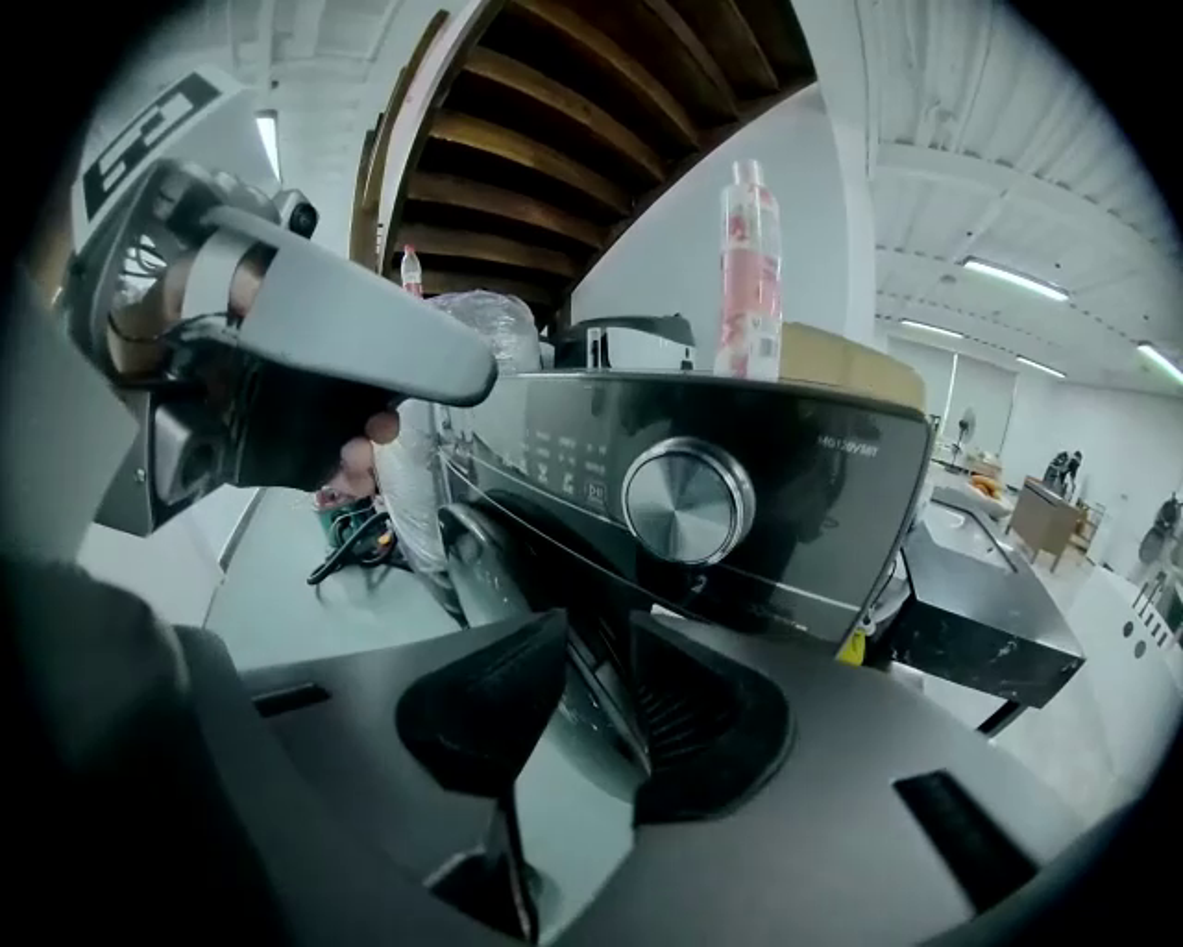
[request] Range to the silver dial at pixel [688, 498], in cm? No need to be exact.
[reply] It's roughly 13 centimetres from the lens.
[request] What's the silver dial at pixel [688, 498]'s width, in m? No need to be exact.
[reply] Around 0.06 metres across.
